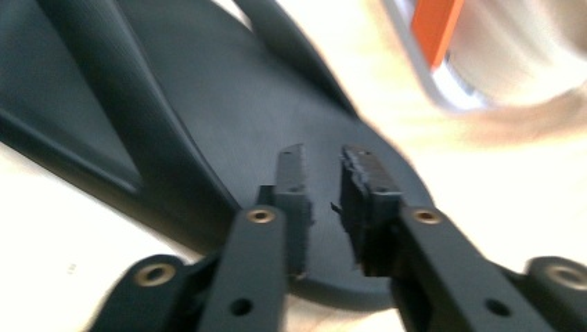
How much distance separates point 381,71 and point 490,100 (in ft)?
0.269

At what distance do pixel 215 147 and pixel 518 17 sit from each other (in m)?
0.195

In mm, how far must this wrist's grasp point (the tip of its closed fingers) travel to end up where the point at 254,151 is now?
31

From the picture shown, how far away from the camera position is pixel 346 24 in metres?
0.220

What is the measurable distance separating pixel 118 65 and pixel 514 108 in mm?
285

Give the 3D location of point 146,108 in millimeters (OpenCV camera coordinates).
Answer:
(-43, -17, 86)

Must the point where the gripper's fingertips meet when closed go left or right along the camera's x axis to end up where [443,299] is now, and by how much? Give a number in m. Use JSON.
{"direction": "right", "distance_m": 0.016}

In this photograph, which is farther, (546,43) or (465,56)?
(465,56)

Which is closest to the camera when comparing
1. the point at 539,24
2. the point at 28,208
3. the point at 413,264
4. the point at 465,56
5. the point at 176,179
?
the point at 413,264

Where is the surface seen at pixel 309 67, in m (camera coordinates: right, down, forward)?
(0.009, -0.058, 0.176)

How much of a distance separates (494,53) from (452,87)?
32 millimetres

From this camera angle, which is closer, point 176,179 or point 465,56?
point 176,179

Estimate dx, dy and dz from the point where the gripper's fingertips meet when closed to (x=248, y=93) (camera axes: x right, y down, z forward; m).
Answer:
(-0.031, -0.036, 0.028)

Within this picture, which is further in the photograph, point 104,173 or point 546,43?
point 546,43

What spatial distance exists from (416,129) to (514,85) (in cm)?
7.0

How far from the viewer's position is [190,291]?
2.26 inches

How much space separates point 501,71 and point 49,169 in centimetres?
25.9

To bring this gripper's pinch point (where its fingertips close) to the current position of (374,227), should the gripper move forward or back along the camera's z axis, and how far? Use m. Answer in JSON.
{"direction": "back", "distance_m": 0.037}

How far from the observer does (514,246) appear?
196 mm

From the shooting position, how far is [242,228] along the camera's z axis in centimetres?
6.7

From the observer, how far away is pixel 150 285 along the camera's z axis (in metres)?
0.055

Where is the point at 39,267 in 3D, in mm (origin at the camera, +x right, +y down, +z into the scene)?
(-100, 40, 117)

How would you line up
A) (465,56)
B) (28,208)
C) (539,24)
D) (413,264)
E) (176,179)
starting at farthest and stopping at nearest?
(465,56) > (539,24) > (28,208) > (176,179) > (413,264)

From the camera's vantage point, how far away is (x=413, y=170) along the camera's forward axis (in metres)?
0.187

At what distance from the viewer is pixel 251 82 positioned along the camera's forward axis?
0.468 feet

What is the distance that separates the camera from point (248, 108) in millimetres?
135

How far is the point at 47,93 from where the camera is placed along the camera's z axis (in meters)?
0.101
